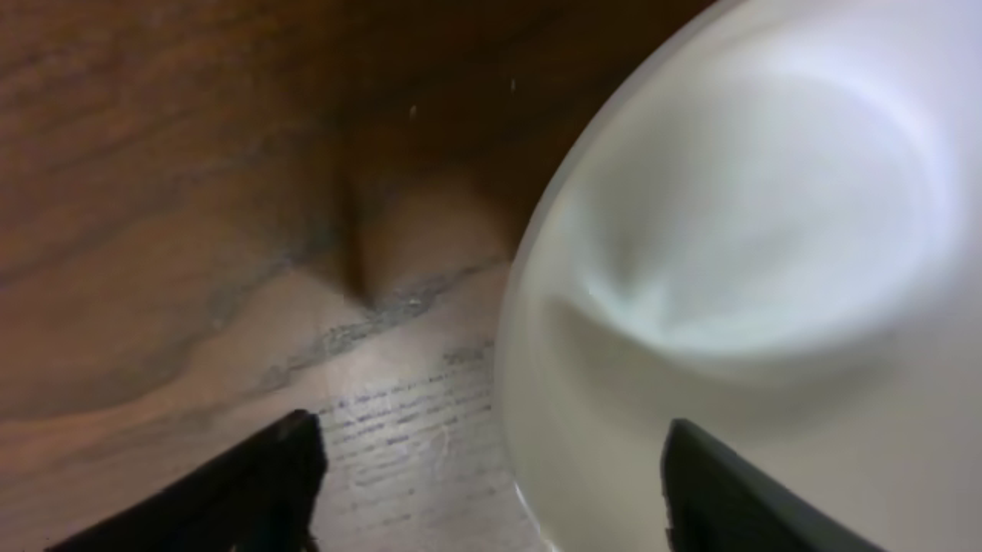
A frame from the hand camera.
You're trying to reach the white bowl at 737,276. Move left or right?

Right

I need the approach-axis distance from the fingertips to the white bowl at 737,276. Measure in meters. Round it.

0.03 meters

